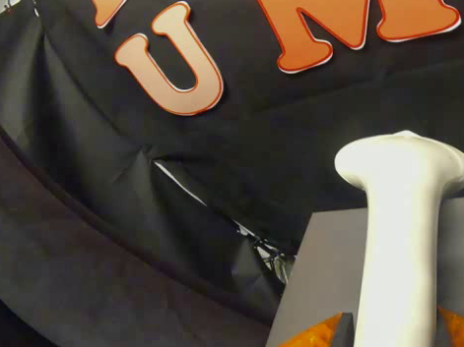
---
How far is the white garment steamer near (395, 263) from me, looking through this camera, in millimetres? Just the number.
123
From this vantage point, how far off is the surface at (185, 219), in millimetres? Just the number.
1124
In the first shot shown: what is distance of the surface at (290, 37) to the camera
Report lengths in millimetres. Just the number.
650
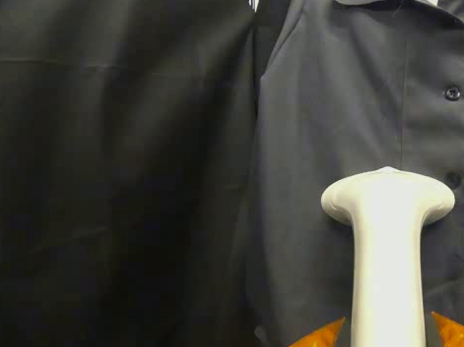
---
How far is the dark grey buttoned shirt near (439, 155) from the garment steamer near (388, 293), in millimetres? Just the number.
214
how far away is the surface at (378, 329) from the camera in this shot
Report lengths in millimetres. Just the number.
100
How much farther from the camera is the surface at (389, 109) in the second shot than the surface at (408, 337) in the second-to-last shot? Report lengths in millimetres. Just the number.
203
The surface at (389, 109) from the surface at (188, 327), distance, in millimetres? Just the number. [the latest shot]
901
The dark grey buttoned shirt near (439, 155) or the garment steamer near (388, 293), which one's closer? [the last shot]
garment steamer
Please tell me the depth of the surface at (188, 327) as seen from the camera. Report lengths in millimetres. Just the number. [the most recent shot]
887
